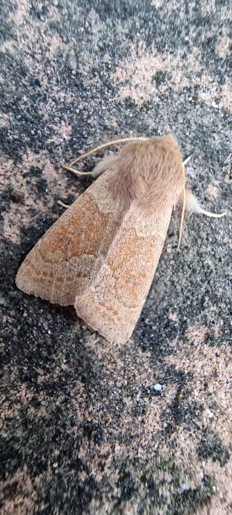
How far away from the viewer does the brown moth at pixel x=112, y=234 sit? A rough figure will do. 3 centimetres
